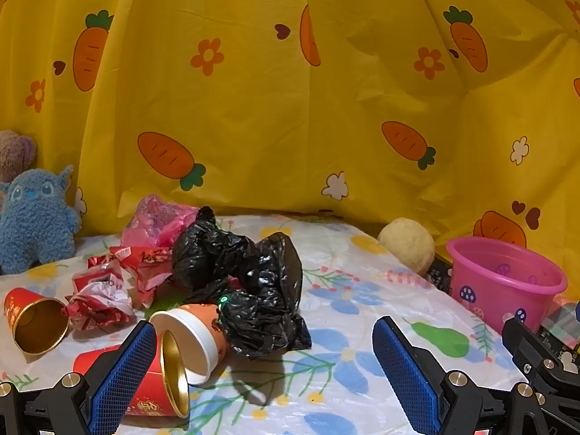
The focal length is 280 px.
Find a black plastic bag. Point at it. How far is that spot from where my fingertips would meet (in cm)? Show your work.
Where the fingertips would meet: at (264, 319), depth ~ 13.1 cm
Black plastic bag: at (259, 317), depth ~ 22.4 cm
Ahead = object depth - fingertip depth = 22.4 - 13.1 = 9.3 cm
Right of the fingertips ~ -0.4 cm
Down from the fingertips ~ 2.3 cm
Distance = sqrt(ahead**2 + right**2 + down**2) = sqrt(9.3**2 + (-0.4)**2 + 2.3**2) = 9.6 cm
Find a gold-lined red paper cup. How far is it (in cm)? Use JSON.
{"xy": [37, 322], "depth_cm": 26.2}
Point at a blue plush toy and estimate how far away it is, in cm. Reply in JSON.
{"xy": [34, 227], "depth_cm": 36.8}
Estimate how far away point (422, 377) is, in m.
0.07
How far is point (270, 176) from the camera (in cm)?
54.3
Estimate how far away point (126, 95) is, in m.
0.42
